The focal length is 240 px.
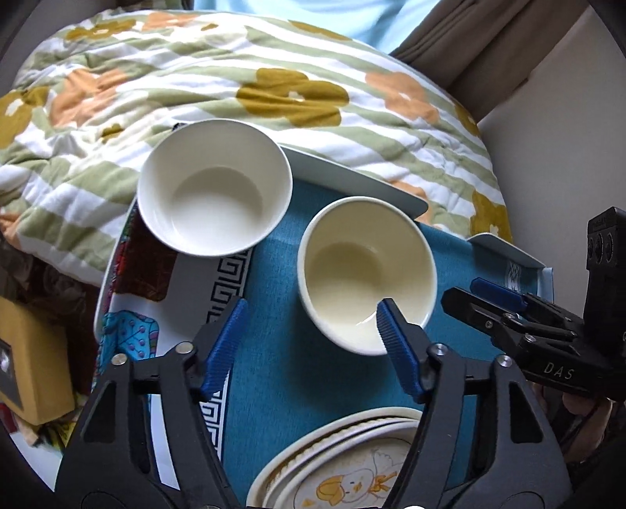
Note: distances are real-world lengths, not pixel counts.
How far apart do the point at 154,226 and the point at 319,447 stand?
18.5cm

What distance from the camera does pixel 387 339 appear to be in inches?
3.90

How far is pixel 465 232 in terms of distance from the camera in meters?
0.555

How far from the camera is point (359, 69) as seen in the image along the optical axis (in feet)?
2.118

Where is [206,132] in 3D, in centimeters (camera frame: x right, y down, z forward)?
(-8.4, -8.5, 16.2)

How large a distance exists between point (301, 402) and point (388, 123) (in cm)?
66.6

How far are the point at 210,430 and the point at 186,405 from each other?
5.45 inches

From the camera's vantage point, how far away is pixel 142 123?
374mm

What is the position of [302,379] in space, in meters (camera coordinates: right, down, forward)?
(-0.009, 0.113, 0.173)

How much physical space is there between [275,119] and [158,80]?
1.166 ft

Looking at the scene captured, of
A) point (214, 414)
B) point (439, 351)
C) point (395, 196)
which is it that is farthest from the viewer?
point (395, 196)

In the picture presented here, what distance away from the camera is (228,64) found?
0.503 m

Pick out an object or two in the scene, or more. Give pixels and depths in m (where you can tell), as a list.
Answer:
- cream bowl [368, 274]: 0.211 m
- flowered quilt [234, 78]: 0.481 m
- yellow box [31, 364]
- blue cloth [281, 364]: 0.173 m
- white ribbed bowl [215, 188]: 0.192 m
- wall [567, 129]

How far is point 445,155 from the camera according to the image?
656 millimetres

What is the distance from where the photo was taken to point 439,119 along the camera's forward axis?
0.699m

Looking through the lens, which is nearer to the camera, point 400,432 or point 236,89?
point 400,432

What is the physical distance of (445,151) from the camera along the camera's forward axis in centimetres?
66.4

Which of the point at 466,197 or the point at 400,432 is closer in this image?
the point at 400,432
